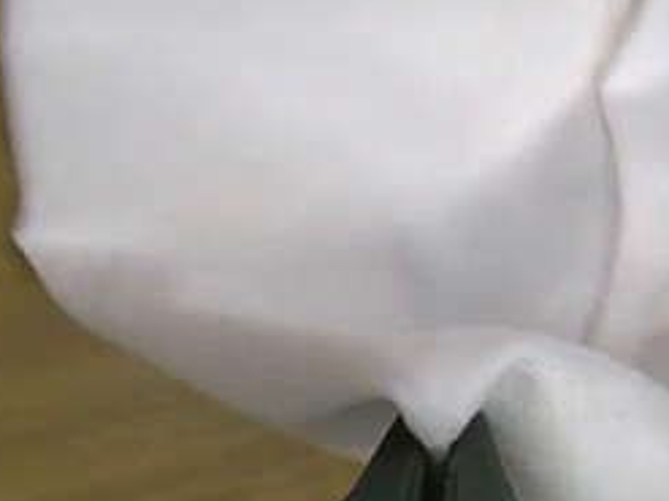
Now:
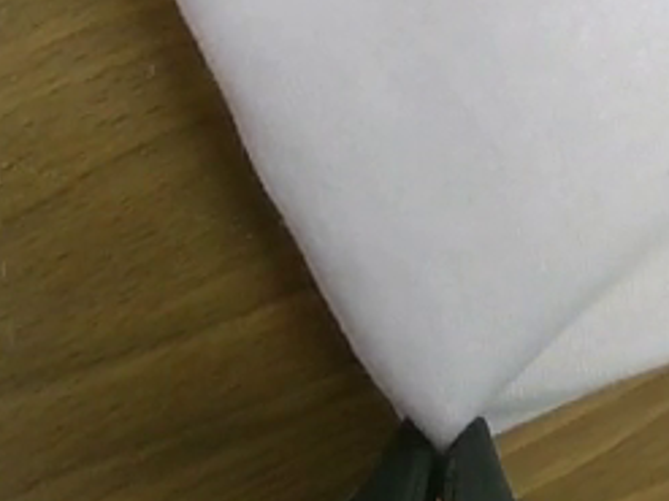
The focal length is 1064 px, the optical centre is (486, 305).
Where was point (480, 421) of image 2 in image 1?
on the gripper
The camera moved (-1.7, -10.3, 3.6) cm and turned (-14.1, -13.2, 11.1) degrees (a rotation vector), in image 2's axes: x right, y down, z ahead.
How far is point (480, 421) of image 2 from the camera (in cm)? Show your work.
Match in image 1: it moves with the camera, so can't triangulate
Depth: about 14.2 cm
